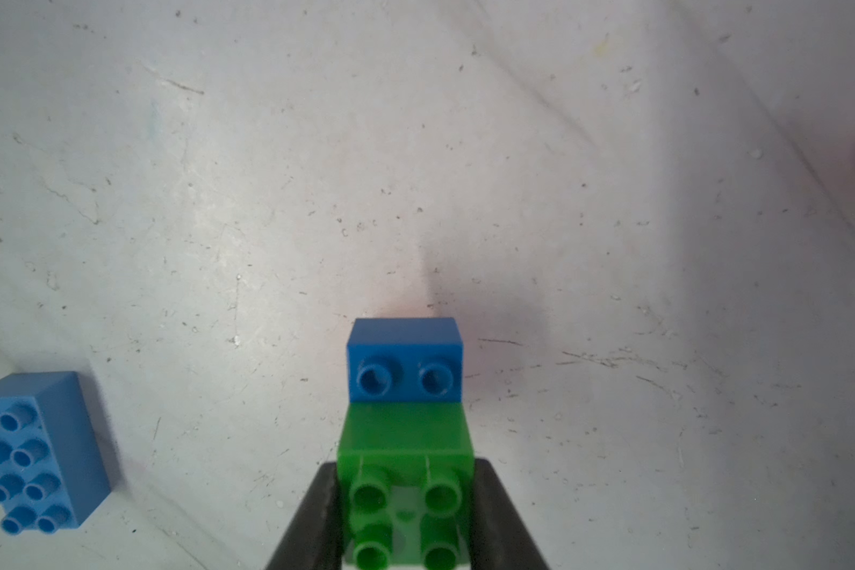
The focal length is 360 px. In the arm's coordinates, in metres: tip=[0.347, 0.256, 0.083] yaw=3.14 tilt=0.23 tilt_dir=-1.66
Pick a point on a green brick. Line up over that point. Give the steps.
Green brick: at (406, 463)
Going straight down, the gripper lands at: (404, 483)
Gap right in the image ≈ 0.001 m
Gap up in the image ≈ 0.014 m
Image right, in the arm's axes = (cos(yaw), sin(yaw)) = (cos(3.14), sin(3.14)) = (-1.000, 0.002)
Image up, in the arm's axes = (-sin(yaw), cos(yaw)) = (-0.002, -1.000)
Move = gap right * image right + gap up * image up = 0.001 * (-1.000, 0.002) + 0.014 * (-0.002, -1.000) = (-0.001, -0.014) m
Target = tip + move = (0.347, 0.256) + (-0.001, -0.014) = (0.346, 0.242) m
Length of the move = sqrt((-0.001)^2 + (-0.014)^2) = 0.014 m
Lined up before the move (within 0.02 m)? 0.014 < 0.02, so yes
